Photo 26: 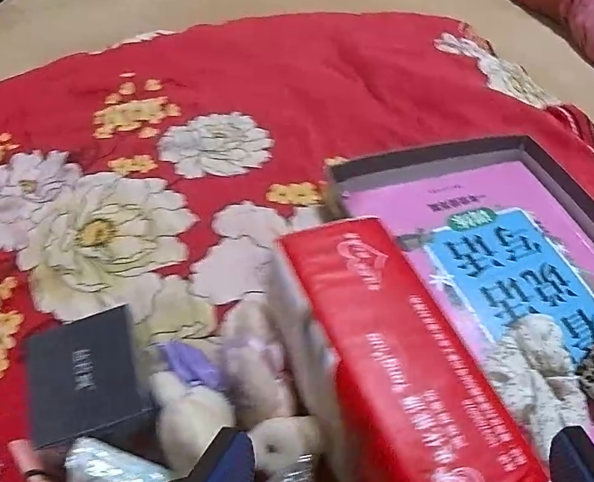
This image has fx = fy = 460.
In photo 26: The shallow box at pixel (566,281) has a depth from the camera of 33 cm.
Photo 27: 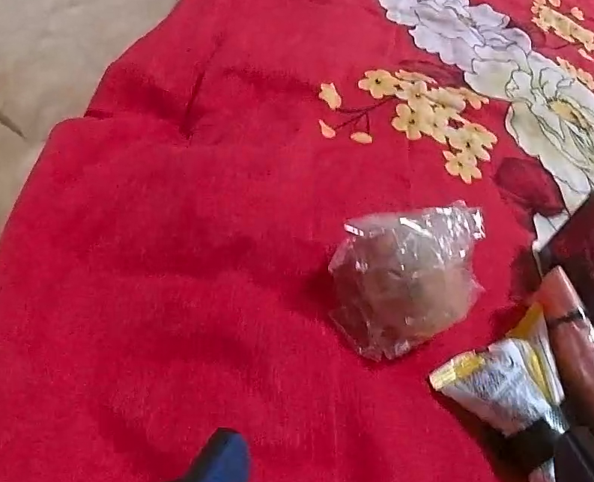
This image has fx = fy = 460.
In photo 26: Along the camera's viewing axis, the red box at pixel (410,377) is 19 cm out.
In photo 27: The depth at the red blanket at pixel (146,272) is 20 cm.
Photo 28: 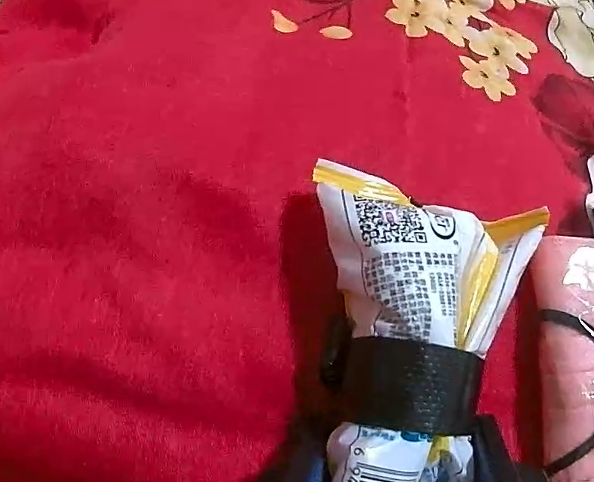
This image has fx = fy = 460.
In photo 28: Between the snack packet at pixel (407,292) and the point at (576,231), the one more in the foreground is the snack packet at pixel (407,292).
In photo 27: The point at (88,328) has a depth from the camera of 18 cm.
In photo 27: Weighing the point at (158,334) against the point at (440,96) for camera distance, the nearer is the point at (158,334).
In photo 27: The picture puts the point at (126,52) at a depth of 26 cm.
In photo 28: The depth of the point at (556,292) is 12 cm.
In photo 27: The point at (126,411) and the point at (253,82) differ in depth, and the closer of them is the point at (126,411).
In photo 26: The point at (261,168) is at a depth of 42 cm.
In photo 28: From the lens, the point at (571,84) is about 17 cm away.
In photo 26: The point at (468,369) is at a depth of 20 cm.
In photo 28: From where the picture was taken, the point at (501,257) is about 11 cm away.
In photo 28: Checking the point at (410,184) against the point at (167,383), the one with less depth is the point at (167,383).
